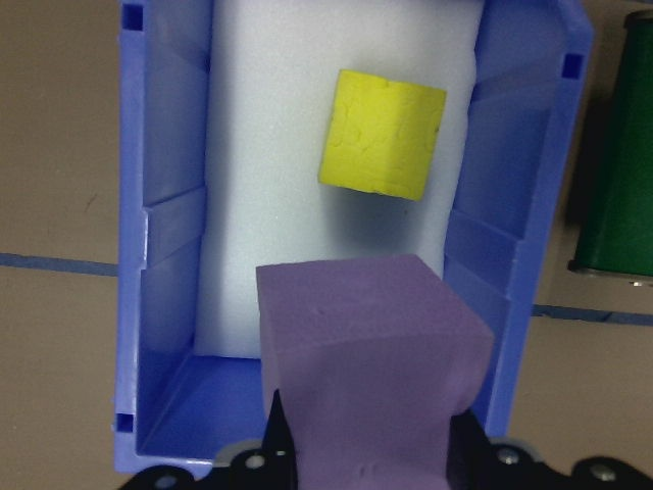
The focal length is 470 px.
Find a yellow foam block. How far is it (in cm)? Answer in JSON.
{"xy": [380, 147], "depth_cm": 25.8}
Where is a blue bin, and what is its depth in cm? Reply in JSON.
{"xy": [185, 405], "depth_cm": 28.7}
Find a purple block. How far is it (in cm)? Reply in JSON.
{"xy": [374, 354], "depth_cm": 11.8}
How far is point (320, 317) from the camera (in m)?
0.127
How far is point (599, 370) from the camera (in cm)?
39.3
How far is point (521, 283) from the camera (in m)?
0.231
